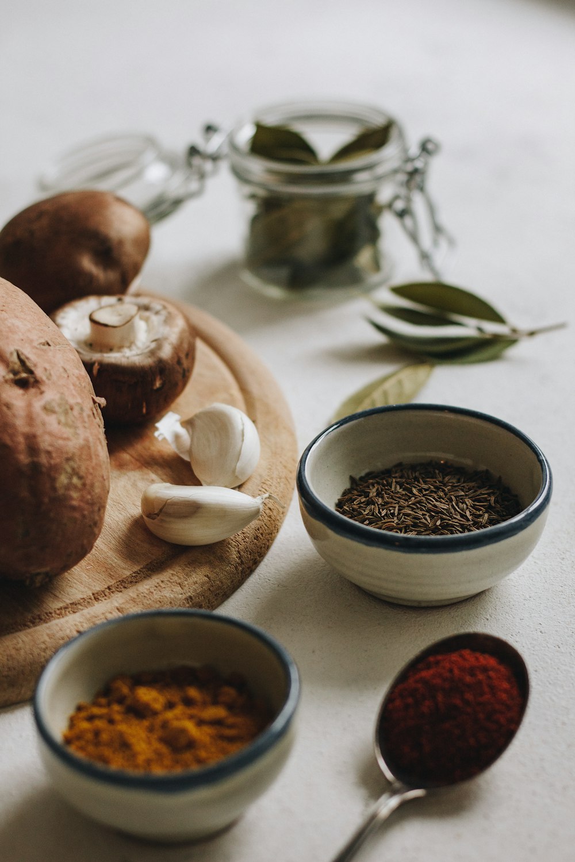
(1) In this image, is the bowl with cumin seeds seen at column 424, row 501 over 20 cm away from the camera?
Solution: yes
(2) In this image, is the ceramic bowl seen at column 165, row 791 over 50 cm away from the camera?
Solution: no
(3) In this image, is the glass jar seen at column 282, row 195 over 32 cm away from the camera?
Solution: yes
(4) In this image, is the brown mushroom cap seen at column 136, row 362 over 60 cm away from the camera?
Solution: no
(5) In this image, is point column 265, row 612 over 19 cm away from the camera?
Solution: yes
